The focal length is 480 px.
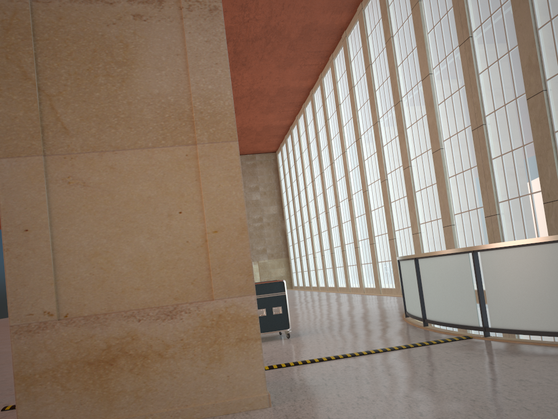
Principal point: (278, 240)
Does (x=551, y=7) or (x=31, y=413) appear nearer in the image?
(x=31, y=413)

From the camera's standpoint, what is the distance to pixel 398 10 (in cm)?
2472

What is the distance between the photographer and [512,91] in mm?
16909

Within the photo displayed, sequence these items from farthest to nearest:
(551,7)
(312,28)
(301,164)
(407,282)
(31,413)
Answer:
1. (301,164)
2. (312,28)
3. (551,7)
4. (407,282)
5. (31,413)

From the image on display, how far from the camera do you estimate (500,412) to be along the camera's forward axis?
495 cm

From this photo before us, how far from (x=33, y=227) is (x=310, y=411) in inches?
161

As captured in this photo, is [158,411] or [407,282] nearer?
[158,411]

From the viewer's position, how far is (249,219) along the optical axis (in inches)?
2400

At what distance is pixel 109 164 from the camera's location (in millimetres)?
6220

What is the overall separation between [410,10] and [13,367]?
940 inches

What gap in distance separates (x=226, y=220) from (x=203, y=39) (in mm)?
2486

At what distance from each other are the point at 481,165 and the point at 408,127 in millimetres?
6861

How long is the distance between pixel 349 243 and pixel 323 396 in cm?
3092

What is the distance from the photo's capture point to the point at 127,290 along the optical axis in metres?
6.12

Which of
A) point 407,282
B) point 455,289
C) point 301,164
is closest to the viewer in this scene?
point 455,289

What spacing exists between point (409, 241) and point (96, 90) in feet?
73.3

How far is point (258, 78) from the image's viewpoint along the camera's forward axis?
38.3 m

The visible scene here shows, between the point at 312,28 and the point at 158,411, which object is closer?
the point at 158,411

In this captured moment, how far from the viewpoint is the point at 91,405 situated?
5.90 meters

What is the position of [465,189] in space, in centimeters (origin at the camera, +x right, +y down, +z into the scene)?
(790, -221, 2048)

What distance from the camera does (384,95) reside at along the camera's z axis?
90.4ft

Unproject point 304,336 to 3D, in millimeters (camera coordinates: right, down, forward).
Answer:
(664, 2493, 12645)

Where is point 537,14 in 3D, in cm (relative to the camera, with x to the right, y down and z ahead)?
(823, -721, 1536)
